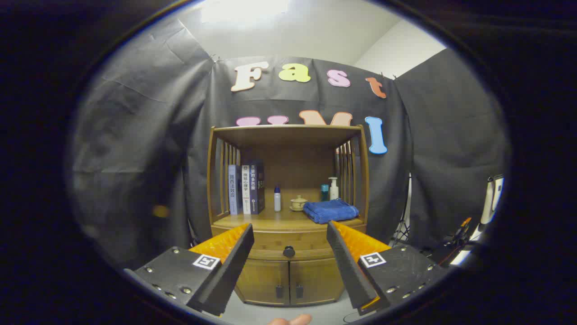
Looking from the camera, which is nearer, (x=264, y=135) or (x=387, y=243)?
(x=264, y=135)

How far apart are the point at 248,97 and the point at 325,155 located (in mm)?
667

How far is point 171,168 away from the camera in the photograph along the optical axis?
58.7cm

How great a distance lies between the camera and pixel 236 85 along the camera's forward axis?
32.76 inches

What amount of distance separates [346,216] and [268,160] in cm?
52.8

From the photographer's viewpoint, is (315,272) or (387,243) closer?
(315,272)

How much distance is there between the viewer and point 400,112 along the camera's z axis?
3.101 feet

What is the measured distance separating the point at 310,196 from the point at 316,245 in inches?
15.71

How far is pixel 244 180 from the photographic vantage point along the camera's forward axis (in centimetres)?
63.6

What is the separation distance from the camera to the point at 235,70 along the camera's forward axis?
32.79 inches

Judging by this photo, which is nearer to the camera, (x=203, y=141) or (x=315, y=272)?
(x=315, y=272)

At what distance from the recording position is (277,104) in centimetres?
86.6

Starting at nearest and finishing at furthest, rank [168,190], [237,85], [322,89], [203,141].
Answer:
[168,190] → [203,141] → [237,85] → [322,89]

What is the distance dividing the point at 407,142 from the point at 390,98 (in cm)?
50.0

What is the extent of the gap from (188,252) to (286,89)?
1.07 meters

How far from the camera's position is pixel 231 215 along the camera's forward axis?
56.9 centimetres

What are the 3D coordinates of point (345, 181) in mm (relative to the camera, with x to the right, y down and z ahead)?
(251, 66, 651)

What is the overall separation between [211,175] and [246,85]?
31.62 inches

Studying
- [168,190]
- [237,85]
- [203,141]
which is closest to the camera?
[168,190]

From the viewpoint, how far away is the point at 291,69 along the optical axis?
904 mm

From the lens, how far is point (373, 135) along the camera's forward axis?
906 mm

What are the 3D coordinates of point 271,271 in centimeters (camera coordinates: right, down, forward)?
(-7.1, 41.5, 39.7)

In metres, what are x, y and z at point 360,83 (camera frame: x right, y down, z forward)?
(0.589, -0.840, 0.960)
